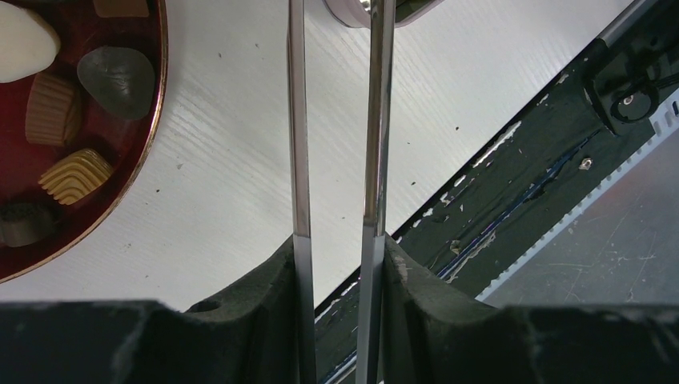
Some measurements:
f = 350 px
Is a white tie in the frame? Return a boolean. false
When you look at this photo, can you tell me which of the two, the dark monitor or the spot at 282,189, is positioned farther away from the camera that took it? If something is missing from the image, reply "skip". skip
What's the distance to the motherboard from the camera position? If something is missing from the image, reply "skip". skip
